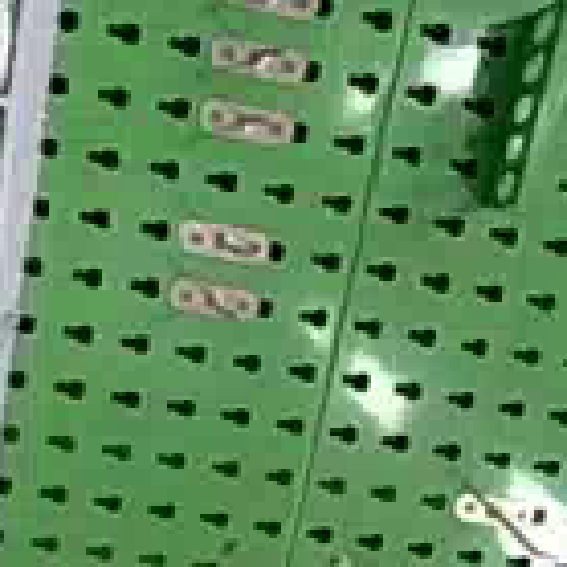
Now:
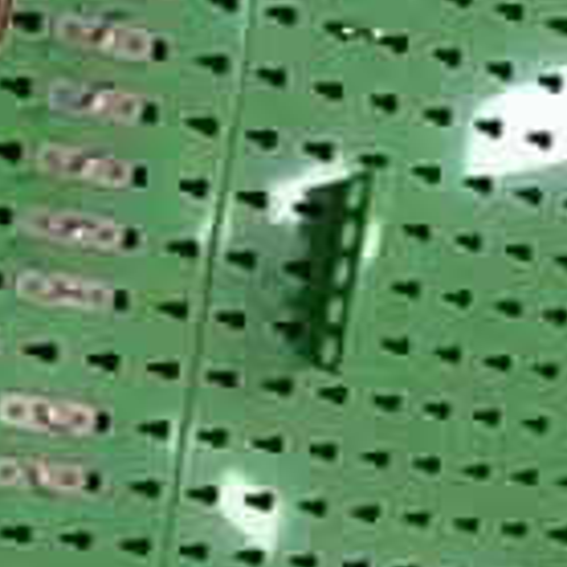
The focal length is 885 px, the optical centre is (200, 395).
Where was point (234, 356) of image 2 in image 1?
[407, 193]
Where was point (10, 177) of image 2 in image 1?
[199, 11]
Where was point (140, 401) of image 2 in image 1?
[313, 233]
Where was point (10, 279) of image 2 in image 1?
[195, 108]
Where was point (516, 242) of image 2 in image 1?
out of view
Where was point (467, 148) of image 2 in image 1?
out of view
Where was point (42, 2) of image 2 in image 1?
out of view
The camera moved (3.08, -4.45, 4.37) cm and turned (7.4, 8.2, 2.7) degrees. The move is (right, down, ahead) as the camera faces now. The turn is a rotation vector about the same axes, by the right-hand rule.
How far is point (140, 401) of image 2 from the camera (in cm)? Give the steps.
Same point in image 1: (313, 233)
Lens distortion: small
Corrected for the turn = (313, 233) rotated by (-7.4, -8.2, -2.7) degrees = (180, 348)
Shift in y = 348 - 401 = -53 px
Pixels from centre = 348 - 395 = -47 px
Depth = (focal length * move down - pixels from centre * move ahead) / shift = (885 * (-4.45) - (-47) * 4.37) / (-53) = (-3938.25 - (-205.39)) / (-53) = -3732.86 / (-53) = 70.4 cm
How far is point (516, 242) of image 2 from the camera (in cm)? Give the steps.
Same point in image 1: out of view, so can't triangulate
Depth ≈ 76.3 cm
